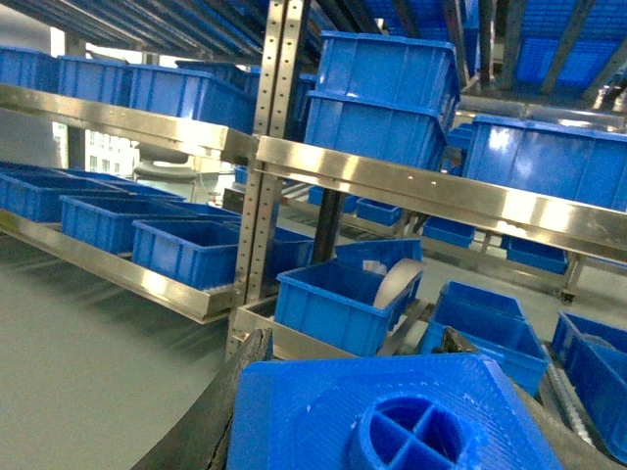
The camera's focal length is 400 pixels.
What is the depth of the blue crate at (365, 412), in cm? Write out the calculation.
Physical span ≈ 4.8 cm
Edges: (234, 412), (527, 412)
Apparent span = 527 - 234 = 293 px
Depth = focal length · physical span / apparent span = 400 · 4.8 / 293 = 6.6 cm
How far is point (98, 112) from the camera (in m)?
1.41
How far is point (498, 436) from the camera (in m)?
0.06
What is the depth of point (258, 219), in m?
1.36
